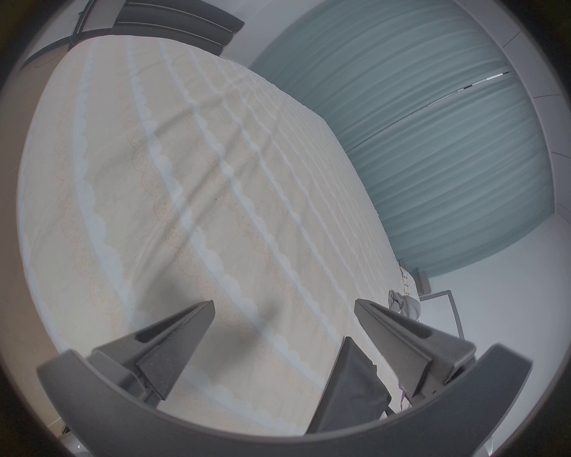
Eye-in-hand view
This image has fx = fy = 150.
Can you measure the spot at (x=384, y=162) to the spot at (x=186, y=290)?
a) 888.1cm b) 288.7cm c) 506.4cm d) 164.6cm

d

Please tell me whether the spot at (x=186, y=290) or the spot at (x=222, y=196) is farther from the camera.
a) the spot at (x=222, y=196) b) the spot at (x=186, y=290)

a

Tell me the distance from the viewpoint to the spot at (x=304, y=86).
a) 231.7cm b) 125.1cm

b

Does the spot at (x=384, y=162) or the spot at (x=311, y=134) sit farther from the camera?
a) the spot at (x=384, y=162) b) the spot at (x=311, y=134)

a

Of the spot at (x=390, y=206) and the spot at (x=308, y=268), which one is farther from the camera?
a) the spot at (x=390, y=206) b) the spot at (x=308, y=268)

a

